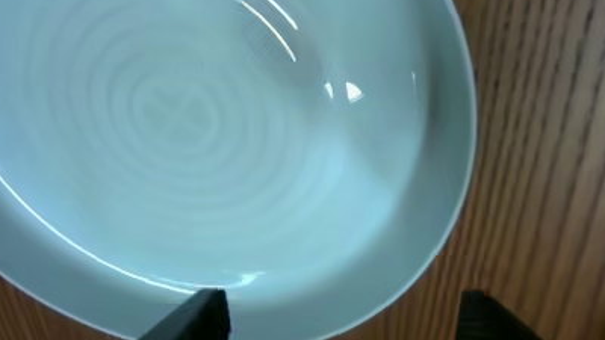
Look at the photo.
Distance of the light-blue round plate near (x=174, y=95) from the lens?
~158 mm

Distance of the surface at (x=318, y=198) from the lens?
~169 mm

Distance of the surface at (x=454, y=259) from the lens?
~176 mm

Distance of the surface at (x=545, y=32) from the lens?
~130 mm

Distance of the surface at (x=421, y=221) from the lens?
~159 mm

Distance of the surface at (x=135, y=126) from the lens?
~167 mm

